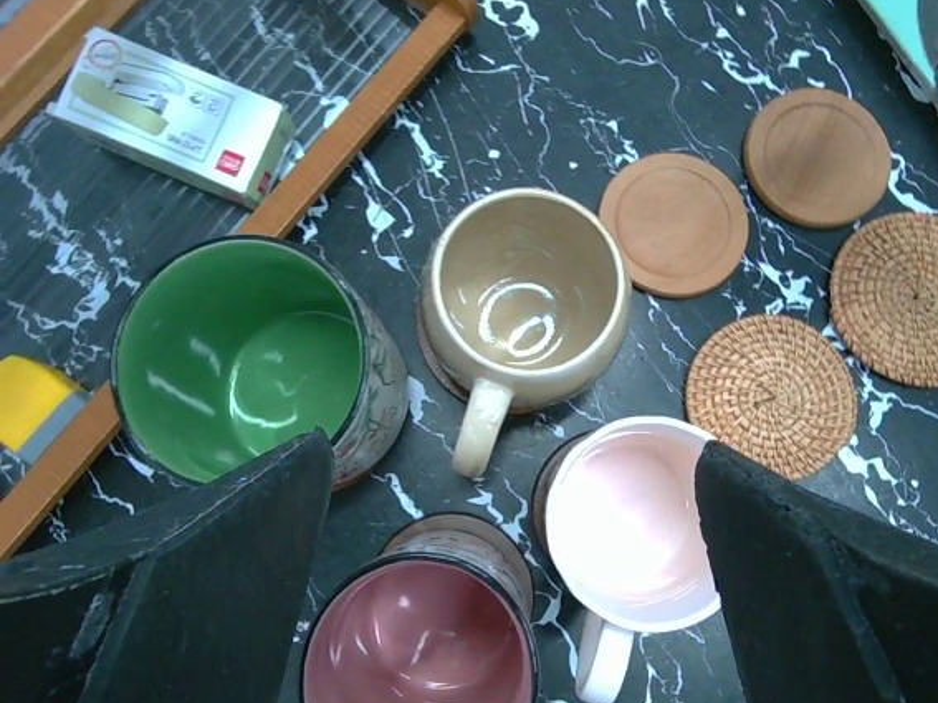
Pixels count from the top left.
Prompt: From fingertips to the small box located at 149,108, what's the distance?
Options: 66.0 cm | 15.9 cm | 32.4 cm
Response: 32.4 cm

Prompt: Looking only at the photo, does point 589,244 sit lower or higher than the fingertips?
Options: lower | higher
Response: higher

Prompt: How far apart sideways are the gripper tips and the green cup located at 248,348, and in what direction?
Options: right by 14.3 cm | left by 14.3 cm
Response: left by 14.3 cm

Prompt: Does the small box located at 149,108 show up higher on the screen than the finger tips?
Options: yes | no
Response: yes

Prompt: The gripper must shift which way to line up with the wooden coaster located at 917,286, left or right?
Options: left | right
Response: right

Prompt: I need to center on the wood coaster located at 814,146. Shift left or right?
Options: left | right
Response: right

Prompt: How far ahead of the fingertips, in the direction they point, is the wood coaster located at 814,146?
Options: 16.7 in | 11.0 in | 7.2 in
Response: 11.0 in

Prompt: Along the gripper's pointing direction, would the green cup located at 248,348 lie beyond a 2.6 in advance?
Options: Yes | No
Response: Yes

